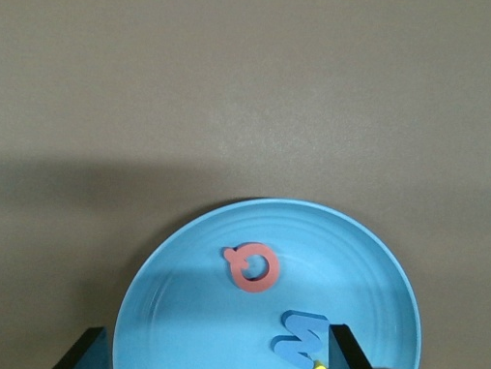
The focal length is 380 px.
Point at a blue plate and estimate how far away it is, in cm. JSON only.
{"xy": [195, 361], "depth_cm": 24.8}
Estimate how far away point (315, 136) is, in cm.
25.3
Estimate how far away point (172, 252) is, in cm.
23.0
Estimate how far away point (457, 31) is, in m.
0.258
